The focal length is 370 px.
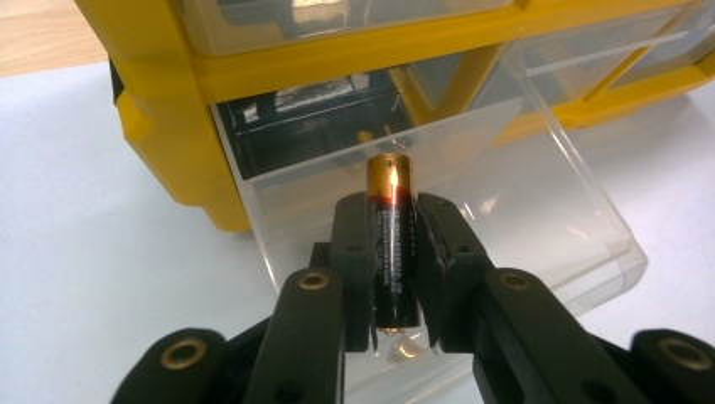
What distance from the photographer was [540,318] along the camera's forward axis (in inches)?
2.39

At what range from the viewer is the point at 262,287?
0.660ft

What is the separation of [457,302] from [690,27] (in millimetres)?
219

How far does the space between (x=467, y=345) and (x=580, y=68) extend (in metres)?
0.20

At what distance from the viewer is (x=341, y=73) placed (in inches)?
4.96

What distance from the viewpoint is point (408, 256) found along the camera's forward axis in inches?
3.70

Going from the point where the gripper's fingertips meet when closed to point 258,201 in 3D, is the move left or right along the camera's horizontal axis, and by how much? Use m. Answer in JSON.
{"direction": "left", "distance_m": 0.045}

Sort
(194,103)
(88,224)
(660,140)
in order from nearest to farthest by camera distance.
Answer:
(194,103) < (88,224) < (660,140)

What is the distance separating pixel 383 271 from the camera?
0.304ft

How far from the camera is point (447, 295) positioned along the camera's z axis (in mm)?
74

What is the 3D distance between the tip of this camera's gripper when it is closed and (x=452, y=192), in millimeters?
137

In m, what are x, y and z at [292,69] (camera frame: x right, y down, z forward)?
(-0.021, -0.042, 0.117)

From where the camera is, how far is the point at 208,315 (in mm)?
192

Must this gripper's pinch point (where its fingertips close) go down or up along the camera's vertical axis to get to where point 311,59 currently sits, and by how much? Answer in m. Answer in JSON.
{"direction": "up", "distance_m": 0.053}

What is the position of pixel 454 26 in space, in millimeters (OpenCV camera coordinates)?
(35, -64, 131)

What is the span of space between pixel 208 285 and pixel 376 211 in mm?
138

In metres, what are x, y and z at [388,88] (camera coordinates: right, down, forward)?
(0.020, -0.074, 0.238)

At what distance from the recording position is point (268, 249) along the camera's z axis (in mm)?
100

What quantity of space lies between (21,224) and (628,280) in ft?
0.93

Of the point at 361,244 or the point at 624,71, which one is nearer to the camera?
the point at 361,244

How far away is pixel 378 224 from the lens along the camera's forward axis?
0.318ft

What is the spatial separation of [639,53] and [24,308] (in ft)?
1.19

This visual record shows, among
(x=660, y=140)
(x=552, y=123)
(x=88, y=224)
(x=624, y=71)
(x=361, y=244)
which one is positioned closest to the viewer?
(x=361, y=244)

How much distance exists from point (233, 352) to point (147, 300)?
0.520 feet

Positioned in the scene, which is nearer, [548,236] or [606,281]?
[606,281]

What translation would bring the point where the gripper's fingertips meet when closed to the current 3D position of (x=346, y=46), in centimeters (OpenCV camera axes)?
(-1.3, -5.9, 0.7)
